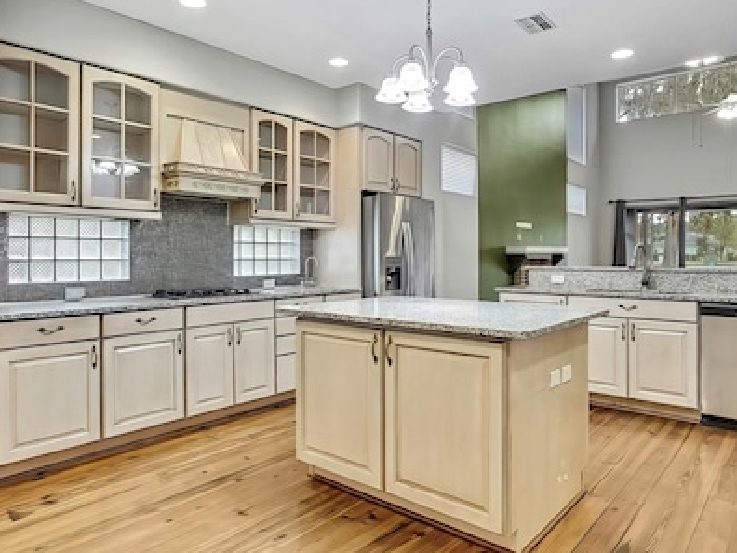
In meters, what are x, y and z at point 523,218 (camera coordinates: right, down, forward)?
(2.56, -0.96, 8.80)

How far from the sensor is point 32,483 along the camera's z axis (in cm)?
300

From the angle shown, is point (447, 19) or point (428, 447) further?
point (447, 19)

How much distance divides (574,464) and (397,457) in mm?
869

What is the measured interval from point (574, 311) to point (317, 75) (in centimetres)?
329

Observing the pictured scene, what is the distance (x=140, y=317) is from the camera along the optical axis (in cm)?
344

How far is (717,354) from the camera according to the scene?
3.79 m

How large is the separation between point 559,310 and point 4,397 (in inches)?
114

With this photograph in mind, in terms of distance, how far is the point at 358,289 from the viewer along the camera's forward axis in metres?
4.99

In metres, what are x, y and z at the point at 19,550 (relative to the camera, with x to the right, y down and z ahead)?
(-1.43, 1.12, 2.31)

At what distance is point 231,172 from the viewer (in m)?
4.12

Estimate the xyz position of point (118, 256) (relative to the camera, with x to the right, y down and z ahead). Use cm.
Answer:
(-183, -16, 400)

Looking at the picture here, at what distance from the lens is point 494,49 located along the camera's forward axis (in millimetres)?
4070

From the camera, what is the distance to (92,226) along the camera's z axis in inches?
153

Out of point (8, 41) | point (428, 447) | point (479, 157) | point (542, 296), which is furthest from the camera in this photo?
point (479, 157)

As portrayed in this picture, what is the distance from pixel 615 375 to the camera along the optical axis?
4.21 meters

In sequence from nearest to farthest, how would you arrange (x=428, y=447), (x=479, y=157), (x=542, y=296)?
(x=428, y=447) < (x=542, y=296) < (x=479, y=157)

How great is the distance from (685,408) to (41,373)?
13.9 feet

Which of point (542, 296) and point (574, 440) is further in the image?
point (542, 296)

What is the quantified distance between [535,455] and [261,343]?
244 cm

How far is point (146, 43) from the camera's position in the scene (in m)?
3.74

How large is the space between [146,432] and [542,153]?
7.45 metres

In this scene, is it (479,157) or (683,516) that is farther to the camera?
(479,157)
